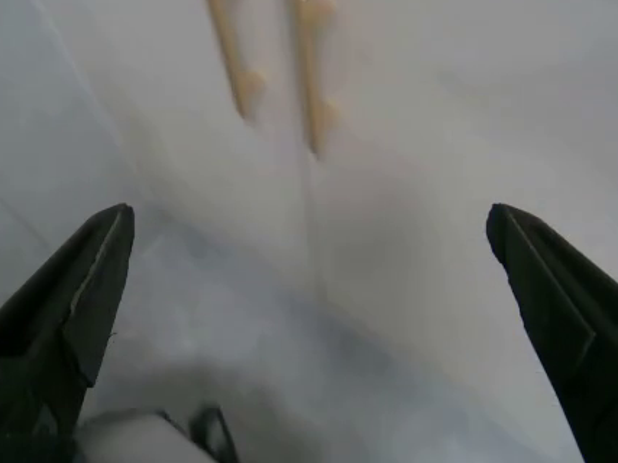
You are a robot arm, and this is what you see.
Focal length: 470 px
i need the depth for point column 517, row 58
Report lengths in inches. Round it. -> Roughly 12in from the viewpoint.
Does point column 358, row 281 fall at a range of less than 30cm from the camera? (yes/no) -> No.
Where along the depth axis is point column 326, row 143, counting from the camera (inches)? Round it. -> Point column 326, row 143 sits about 19in away.
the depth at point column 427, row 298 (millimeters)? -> Point column 427, row 298 sits about 610mm away.
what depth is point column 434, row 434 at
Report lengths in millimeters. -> I'd estimate 770mm.
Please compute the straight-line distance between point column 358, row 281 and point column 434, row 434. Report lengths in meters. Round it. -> 0.29m or so.
